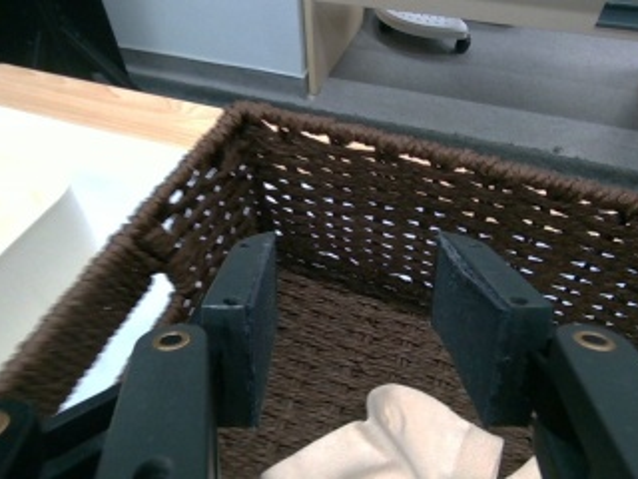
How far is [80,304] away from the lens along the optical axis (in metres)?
0.15

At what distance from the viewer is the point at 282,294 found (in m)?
0.28

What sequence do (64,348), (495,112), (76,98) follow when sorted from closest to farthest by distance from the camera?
(64,348), (76,98), (495,112)

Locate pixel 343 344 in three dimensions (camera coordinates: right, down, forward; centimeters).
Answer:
(1.5, 6.3, 26.1)

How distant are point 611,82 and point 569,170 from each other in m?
0.51

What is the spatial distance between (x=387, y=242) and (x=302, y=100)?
1.33 m

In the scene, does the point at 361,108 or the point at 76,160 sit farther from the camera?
the point at 361,108

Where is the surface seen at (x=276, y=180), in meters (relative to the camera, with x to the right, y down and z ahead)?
(-0.025, -0.034, 0.251)

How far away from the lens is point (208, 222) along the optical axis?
0.706ft

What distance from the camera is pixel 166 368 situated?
0.203 ft

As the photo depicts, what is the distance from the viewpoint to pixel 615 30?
3.558 ft

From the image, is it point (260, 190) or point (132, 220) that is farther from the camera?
point (260, 190)

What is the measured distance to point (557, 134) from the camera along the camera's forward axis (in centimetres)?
133.6

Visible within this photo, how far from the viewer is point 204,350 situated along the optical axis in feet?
0.22

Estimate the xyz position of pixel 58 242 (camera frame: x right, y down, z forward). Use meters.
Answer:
(-0.157, 0.002, 0.260)

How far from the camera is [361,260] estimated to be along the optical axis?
281 millimetres

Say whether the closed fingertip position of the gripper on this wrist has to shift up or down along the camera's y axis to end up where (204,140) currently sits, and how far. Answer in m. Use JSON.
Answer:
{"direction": "up", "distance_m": 0.053}

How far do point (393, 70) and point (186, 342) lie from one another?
5.533ft

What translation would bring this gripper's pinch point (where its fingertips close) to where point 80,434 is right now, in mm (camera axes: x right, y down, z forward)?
(-43, 22, -50)

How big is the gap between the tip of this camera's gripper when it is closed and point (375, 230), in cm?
14.3

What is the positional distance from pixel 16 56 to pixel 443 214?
150.2 cm

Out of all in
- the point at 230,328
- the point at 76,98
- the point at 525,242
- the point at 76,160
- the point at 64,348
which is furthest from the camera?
the point at 76,98

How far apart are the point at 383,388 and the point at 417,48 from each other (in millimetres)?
1716

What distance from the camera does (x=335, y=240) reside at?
273 mm

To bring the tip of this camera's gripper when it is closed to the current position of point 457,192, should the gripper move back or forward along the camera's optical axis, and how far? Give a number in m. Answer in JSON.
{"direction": "forward", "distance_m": 0.096}

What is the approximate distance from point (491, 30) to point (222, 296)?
2041 mm

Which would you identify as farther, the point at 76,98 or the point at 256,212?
the point at 76,98
